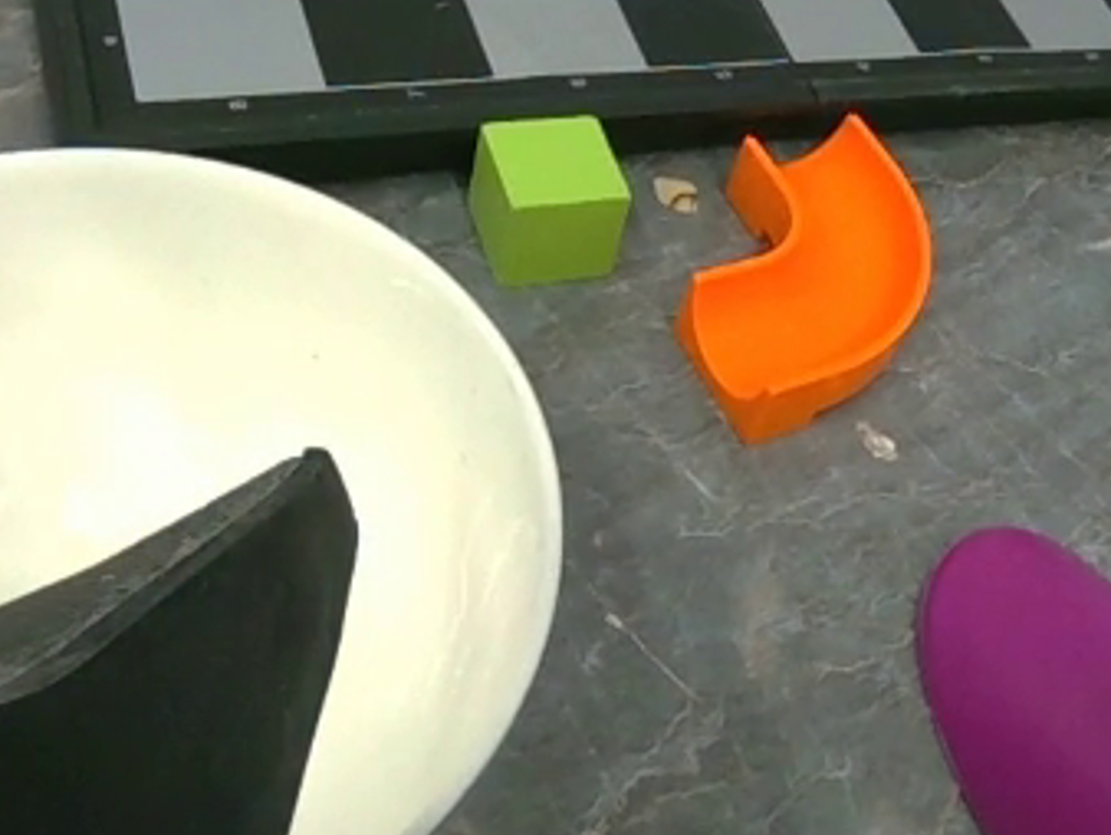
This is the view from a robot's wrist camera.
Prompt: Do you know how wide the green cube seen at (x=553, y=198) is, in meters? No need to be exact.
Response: 0.03 meters

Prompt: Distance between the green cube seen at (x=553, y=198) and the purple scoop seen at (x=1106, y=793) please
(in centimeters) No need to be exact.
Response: 15 centimeters

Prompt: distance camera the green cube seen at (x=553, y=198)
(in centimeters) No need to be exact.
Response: 28 centimeters

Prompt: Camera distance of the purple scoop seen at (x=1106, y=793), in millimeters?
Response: 230 millimeters

